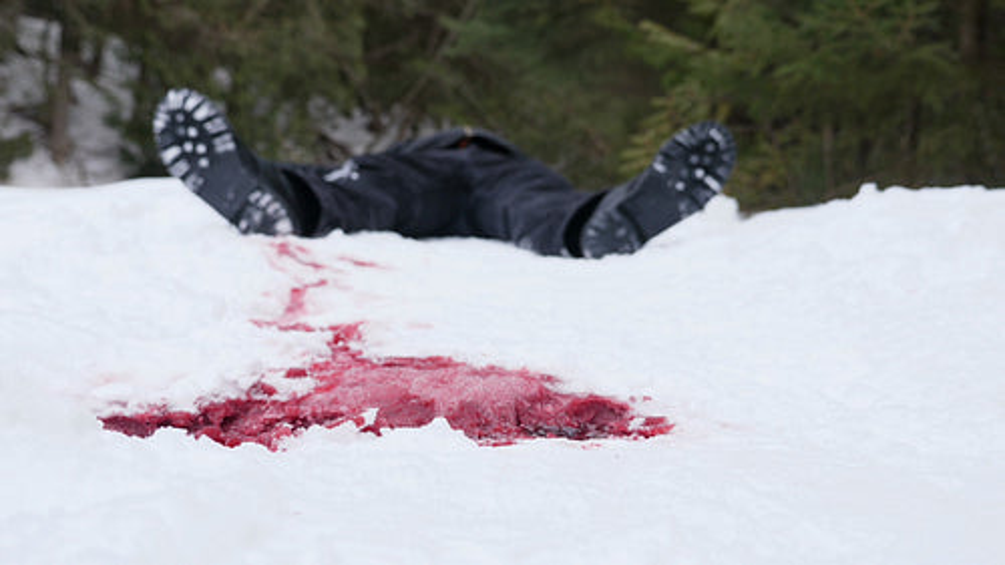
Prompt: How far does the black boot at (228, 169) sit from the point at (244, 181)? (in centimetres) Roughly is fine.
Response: 3 centimetres

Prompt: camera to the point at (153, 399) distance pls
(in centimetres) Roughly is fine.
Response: 140 centimetres

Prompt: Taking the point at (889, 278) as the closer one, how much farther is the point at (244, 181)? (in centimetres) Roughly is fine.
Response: 32 centimetres

